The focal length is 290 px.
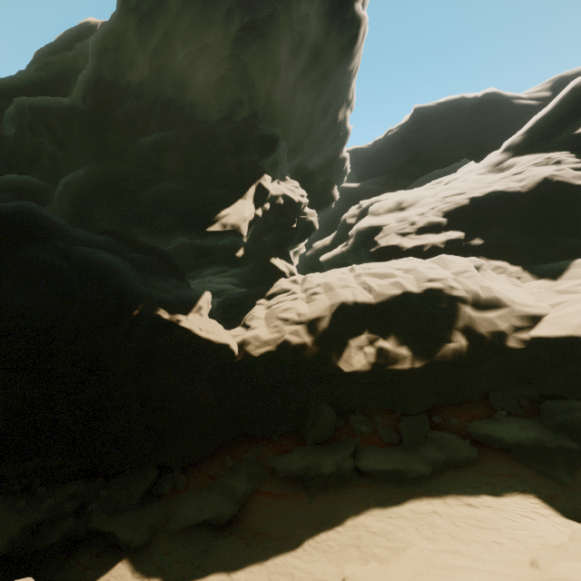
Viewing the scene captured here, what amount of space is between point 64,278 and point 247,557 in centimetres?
938

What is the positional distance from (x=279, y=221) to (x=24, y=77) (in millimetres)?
26827

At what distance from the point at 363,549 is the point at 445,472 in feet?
11.8

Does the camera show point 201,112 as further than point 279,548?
Yes

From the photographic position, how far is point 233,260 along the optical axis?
15.0 meters

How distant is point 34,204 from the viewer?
939 cm

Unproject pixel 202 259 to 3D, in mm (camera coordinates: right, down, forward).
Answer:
(-4368, -1562, 14484)

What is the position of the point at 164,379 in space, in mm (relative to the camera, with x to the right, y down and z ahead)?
(-4717, 3355, 10898)

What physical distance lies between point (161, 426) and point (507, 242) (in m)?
19.5

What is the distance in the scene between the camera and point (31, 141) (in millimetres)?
19094

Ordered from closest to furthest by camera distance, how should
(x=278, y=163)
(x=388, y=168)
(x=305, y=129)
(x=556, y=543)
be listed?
1. (x=556, y=543)
2. (x=278, y=163)
3. (x=305, y=129)
4. (x=388, y=168)

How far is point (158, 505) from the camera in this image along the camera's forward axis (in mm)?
9992

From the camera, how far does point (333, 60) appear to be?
22.6 metres

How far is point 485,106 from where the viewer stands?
41125 mm

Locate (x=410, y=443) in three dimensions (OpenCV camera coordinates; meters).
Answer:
(4.22, 5.36, 10.19)

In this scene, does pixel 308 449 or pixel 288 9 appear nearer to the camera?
pixel 308 449

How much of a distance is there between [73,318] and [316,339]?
8283 millimetres

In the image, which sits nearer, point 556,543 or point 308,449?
point 556,543

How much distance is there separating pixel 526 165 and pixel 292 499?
25.0 meters

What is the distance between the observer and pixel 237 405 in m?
11.7

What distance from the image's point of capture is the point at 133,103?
18031 millimetres

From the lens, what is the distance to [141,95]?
58.4 feet

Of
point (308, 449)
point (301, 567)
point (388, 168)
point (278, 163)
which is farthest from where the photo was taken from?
point (388, 168)
